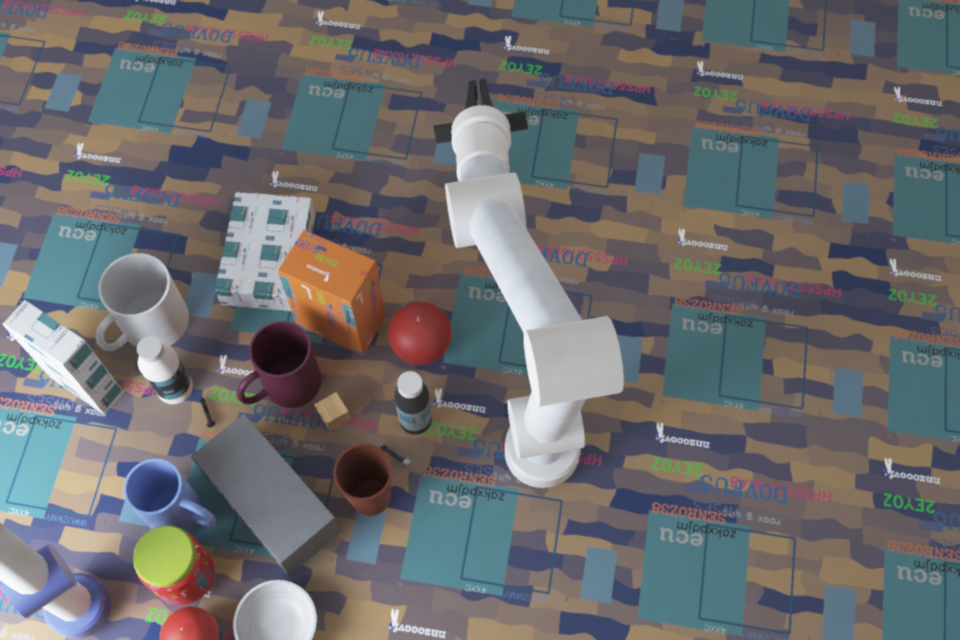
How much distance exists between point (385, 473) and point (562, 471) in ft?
0.72

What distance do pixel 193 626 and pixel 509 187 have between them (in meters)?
0.62

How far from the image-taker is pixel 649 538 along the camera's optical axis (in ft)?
4.85

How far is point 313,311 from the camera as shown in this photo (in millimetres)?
1525

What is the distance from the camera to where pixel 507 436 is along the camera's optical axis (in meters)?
1.50

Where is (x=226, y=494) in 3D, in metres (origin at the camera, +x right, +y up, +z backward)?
(-0.307, -0.212, -1.434)

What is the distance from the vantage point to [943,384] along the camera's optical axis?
1.56 m

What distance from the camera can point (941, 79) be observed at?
176.8 centimetres

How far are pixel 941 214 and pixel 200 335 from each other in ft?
3.43

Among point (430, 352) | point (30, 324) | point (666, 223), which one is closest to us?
point (30, 324)

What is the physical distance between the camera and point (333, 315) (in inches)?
59.19

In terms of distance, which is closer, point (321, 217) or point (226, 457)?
point (226, 457)

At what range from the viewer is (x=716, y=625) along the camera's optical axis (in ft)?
4.70

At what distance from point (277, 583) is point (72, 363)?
1.184 feet

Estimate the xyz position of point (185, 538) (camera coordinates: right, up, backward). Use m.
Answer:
(-0.342, -0.254, -1.372)

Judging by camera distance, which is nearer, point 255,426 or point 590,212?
point 255,426

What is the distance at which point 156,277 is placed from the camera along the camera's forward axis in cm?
158.5

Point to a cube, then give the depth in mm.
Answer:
(333, 411), 1517 mm
